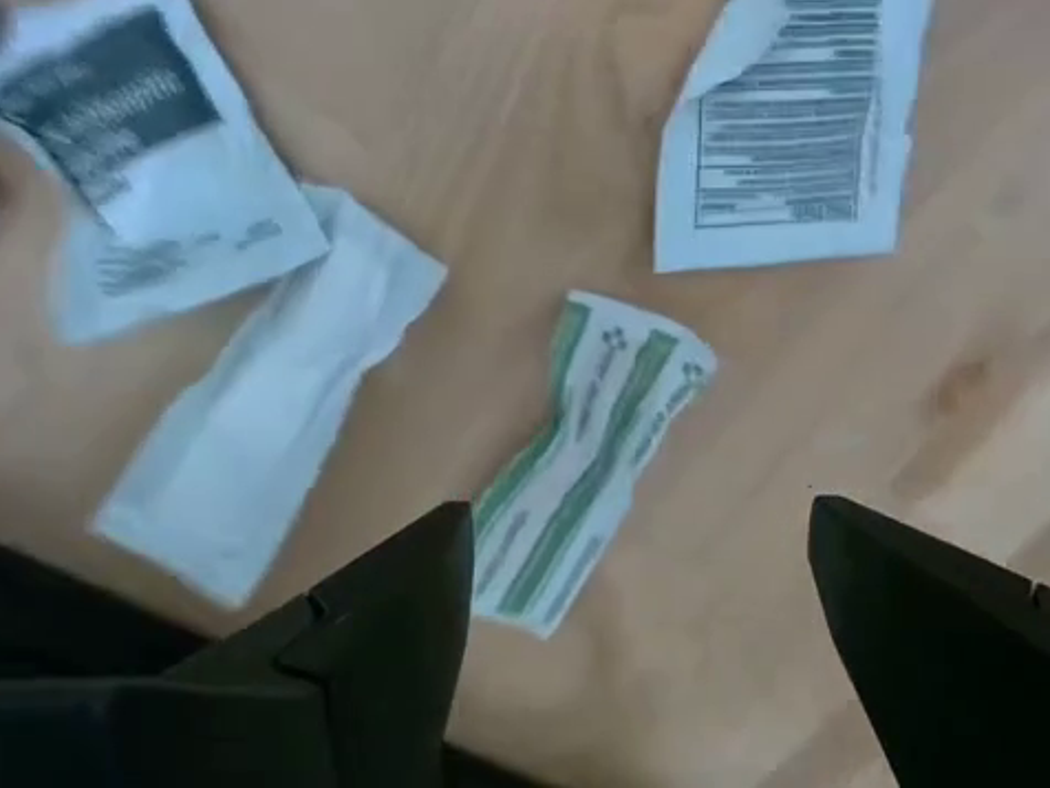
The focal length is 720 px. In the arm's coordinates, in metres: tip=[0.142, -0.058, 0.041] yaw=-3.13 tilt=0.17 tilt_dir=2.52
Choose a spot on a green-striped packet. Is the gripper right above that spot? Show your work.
Green-striped packet: pixel (587, 462)
Spot straight below the gripper: (587, 391)
Error right in the picture ≈ 0.001 m
Error up in the picture ≈ -0.018 m
Picture right, in the arm's axes = (cos(yaw), sin(yaw)) = (cos(-3.13), sin(-3.13)) = (-1.000, -0.012)
Picture up, in the arm's axes = (-sin(yaw), cos(yaw)) = (0.012, -1.000)
Move = error right · picture right + error up · picture up = 0.001 · (-1.000, -0.012) + (-0.018) · (0.012, -1.000) = (-0.001, 0.018) m
New position = tip + move = (0.142, -0.058) + (-0.001, 0.018) = (0.141, -0.040) m
Length of the move = √((-0.001)² + 0.018²) = 0.018 m
Lined up (within 0.02 m)? 0.018 < 0.02, so yes
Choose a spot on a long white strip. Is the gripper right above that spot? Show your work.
Long white strip: pixel (268, 424)
Spot straight below the gripper: (587, 391)
Error right in the picture ≈ -0.064 m
Error up in the picture ≈ -0.001 m
Picture right, in the arm's axes = (cos(yaw), sin(yaw)) = (cos(-3.13), sin(-3.13)) = (-1.000, -0.012)
Picture up, in the arm's axes = (-sin(yaw), cos(yaw)) = (0.012, -1.000)
Move = error right · picture right + error up · picture up = -0.064 · (-1.000, -0.012) + (-0.001) · (0.012, -1.000) = (0.064, 0.002) m
New position = tip + move = (0.142, -0.058) + (0.064, 0.002) = (0.206, -0.056) m
Length of the move = √(0.064² + 0.002²) = 0.064 m
Lined up (within 0.02 m)? 0.064 ≥ 0.02, so no
